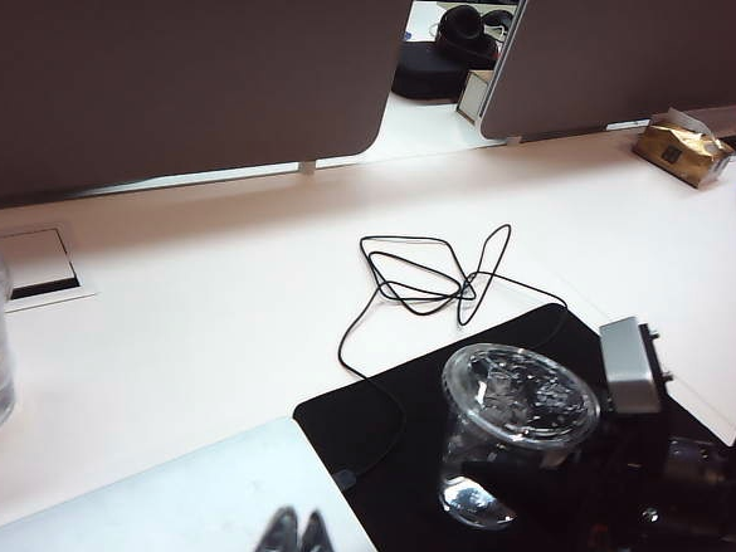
Q1. What's the lateral misalignment of the point at column 516, row 416 relative to the jaws? Use a full sentence.
A1. Centering the tool tip on the point at column 516, row 416 calls for a sideways translation of 0.106 metres to the right.

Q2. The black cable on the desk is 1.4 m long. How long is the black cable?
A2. 1.4 m

Q3. Say whether the point at column 133, row 529 is less than 0.8 metres from the pincer tips. Reply YES or NO.
A3. YES

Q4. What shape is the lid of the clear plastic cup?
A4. Round

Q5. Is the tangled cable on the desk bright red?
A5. No, it's black.

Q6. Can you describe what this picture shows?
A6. A white desk with dark divider panels behind it, a tangled black cable, a black mat with a clear plastic cup on it, and a gold packet near the back right.

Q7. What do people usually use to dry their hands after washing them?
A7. A towel

Q8. Let me know the depth of the point at column 516, row 416. Use a full sentence.
A8. Relative to the camera, the point at column 516, row 416 sits at a depth of 0.354 metres.

